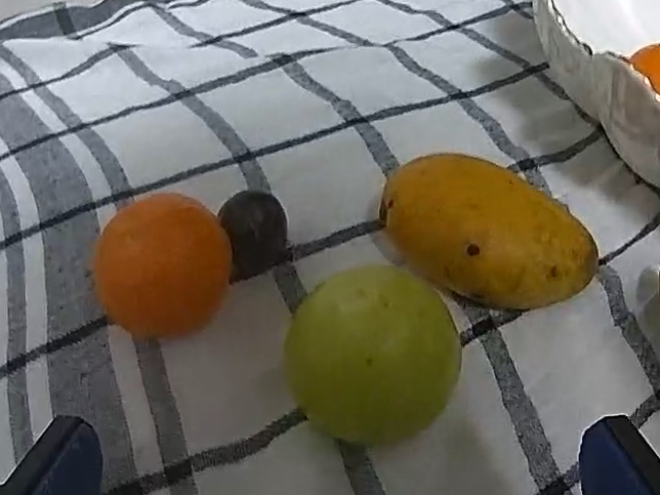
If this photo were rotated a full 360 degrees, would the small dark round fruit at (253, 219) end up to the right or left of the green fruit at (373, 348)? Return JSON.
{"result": "left"}
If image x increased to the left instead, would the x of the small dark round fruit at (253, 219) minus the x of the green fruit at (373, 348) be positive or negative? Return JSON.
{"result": "positive"}
